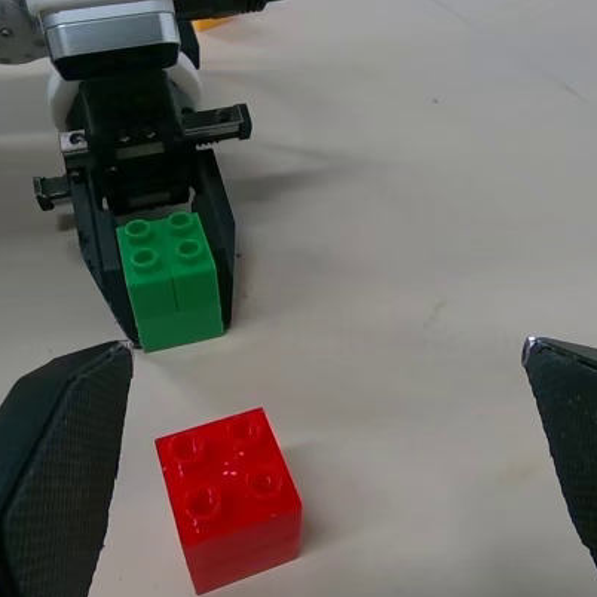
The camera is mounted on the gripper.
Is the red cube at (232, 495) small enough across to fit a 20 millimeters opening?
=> no
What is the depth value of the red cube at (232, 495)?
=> It's 0.146 meters away.
